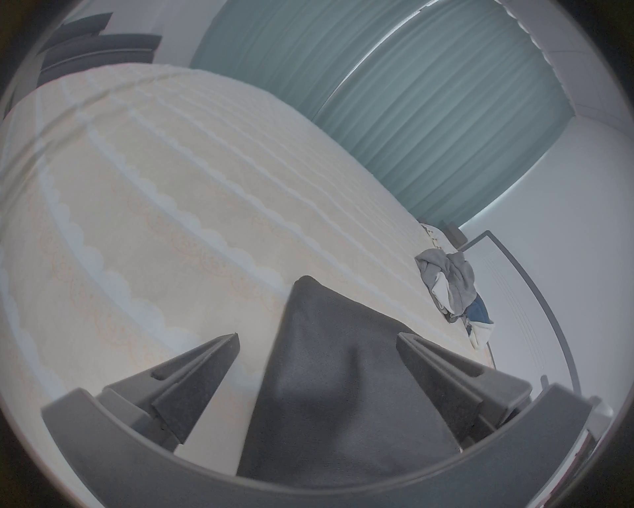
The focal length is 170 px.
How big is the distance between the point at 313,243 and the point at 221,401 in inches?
6.97

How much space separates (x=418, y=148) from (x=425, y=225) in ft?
2.13

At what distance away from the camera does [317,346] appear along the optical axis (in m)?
0.12

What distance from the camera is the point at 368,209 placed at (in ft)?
1.51

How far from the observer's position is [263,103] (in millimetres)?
555

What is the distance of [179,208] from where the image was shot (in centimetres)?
12.1

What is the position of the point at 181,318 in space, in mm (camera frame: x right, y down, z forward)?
(-82, 40, 84)

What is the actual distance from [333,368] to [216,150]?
0.931 feet

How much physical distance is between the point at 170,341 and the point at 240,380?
47 millimetres

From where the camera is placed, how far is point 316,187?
1.047ft

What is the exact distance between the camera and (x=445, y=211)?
1.39 metres

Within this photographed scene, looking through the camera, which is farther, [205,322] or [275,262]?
[275,262]

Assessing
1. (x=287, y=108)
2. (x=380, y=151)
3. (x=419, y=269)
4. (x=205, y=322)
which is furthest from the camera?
(x=380, y=151)

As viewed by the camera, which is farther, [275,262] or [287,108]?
[287,108]

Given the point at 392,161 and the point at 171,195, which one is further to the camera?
the point at 392,161

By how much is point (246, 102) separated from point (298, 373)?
70.6 cm

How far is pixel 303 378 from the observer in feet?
0.33

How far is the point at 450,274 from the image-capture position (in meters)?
0.43

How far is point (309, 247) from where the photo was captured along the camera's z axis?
0.656ft

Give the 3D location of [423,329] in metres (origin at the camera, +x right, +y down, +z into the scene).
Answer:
(0.201, 0.141, 0.272)

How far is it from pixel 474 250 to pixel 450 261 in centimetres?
108.2

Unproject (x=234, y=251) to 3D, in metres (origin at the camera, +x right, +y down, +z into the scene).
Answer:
(-0.068, -0.002, 0.136)

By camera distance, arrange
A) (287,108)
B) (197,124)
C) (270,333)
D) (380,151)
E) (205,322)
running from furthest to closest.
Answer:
(380,151)
(287,108)
(197,124)
(270,333)
(205,322)
